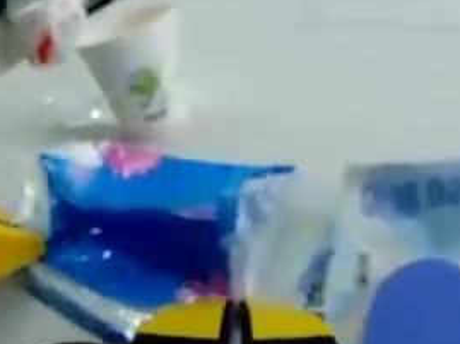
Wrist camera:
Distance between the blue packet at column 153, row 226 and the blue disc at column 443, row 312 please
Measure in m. 0.12 m
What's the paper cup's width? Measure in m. 0.06 m
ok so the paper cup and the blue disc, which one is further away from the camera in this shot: The paper cup
